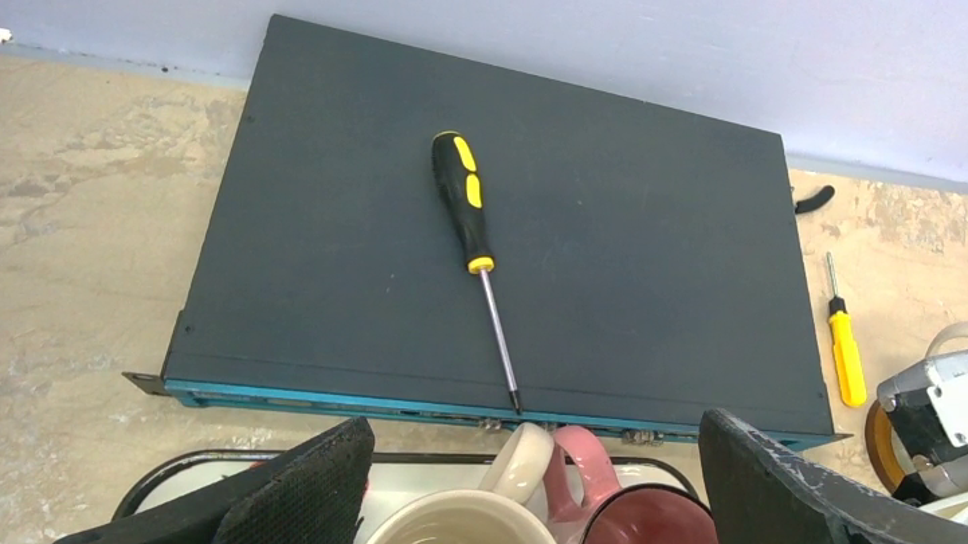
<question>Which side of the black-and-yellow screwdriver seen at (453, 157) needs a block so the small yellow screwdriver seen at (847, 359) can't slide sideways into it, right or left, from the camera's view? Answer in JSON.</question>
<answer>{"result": "right"}</answer>
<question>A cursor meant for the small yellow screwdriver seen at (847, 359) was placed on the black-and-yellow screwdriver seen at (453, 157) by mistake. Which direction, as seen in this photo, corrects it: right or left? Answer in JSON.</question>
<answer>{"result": "right"}</answer>
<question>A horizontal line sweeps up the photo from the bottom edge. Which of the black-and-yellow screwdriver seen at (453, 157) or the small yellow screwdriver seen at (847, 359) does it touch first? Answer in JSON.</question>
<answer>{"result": "the small yellow screwdriver"}</answer>
